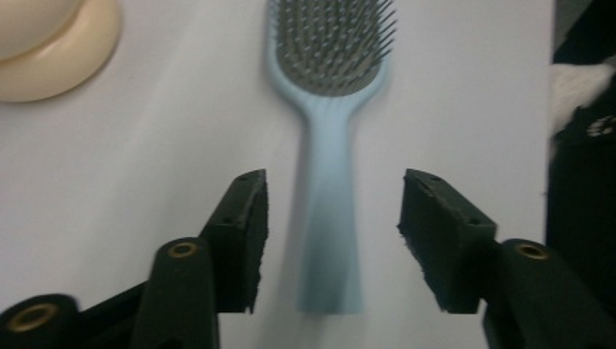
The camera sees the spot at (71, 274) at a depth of 6.2 inches.
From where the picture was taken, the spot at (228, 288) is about 2.9 inches away.
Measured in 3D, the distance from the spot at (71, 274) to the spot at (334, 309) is 5.3 inches.
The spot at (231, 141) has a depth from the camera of 7.1 inches.
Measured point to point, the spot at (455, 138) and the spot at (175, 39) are 7.3 inches apart.
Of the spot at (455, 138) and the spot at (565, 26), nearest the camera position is the spot at (455, 138).
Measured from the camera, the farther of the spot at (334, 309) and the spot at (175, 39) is the spot at (175, 39).
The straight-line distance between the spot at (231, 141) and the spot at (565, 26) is 9.4 inches.
